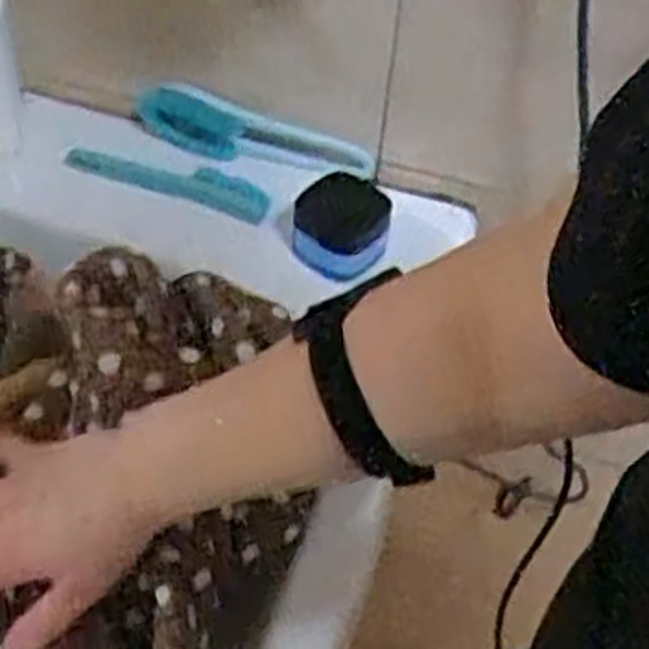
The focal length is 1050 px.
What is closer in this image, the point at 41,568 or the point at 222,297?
the point at 41,568

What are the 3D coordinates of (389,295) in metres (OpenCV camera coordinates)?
(0.031, -0.014, 0.499)

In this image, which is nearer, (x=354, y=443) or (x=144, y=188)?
(x=354, y=443)

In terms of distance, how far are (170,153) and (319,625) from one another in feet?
1.33

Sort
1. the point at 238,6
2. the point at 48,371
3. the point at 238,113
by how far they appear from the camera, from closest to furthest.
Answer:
the point at 48,371, the point at 238,6, the point at 238,113

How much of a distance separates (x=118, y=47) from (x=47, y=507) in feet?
1.38

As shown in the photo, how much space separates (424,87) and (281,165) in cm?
13.6

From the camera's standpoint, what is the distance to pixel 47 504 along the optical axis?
1.826 ft

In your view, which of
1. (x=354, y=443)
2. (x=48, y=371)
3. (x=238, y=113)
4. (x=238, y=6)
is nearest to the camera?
(x=354, y=443)

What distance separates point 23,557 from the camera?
1.810 feet

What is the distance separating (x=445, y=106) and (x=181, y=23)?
0.683 ft

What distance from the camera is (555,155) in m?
0.80

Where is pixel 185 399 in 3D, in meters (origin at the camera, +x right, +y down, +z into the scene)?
(-0.074, 0.039, 0.557)

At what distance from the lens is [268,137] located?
863 mm

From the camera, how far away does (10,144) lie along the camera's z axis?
856mm

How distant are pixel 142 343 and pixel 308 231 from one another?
0.20 m

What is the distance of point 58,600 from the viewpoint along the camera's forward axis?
56.2cm

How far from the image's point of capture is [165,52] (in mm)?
818

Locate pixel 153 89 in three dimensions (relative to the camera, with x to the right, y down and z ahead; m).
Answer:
(-0.142, -0.197, 0.868)

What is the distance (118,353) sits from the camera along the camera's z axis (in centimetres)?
59.3

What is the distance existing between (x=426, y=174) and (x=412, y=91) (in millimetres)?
71

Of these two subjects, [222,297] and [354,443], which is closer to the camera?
[354,443]

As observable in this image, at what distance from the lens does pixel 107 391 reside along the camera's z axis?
1.932 ft
